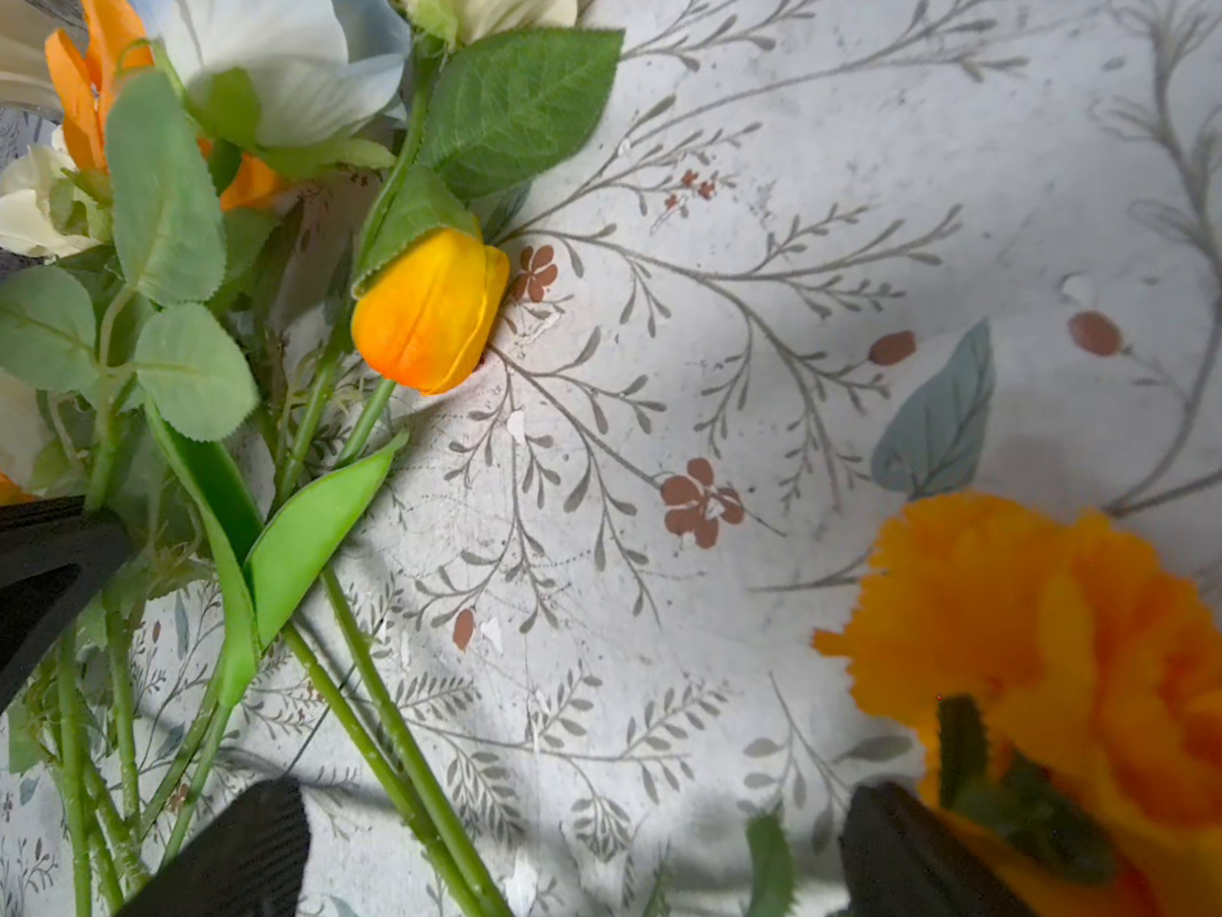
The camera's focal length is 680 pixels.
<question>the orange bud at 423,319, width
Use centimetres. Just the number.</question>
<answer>3.2</answer>
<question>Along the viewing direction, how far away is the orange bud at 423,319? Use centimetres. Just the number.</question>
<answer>17.6</answer>
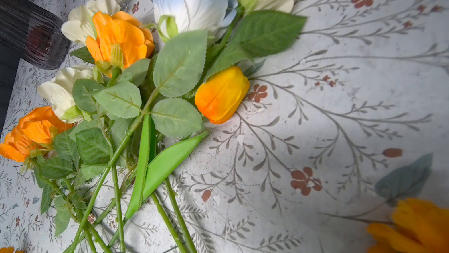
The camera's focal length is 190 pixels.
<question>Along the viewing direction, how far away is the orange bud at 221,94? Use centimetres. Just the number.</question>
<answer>14.8</answer>
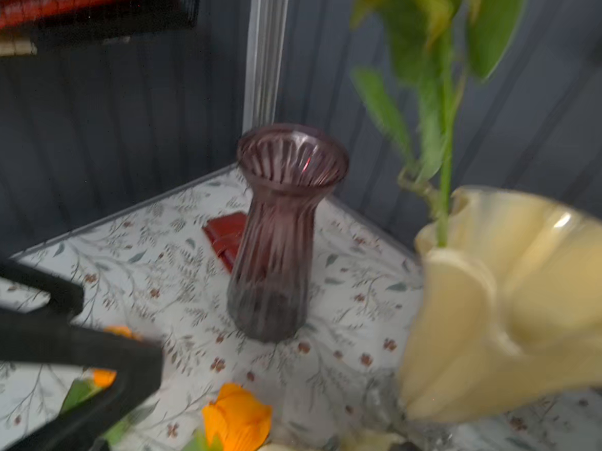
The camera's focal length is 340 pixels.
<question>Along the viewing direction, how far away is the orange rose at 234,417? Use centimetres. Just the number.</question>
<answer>30.3</answer>
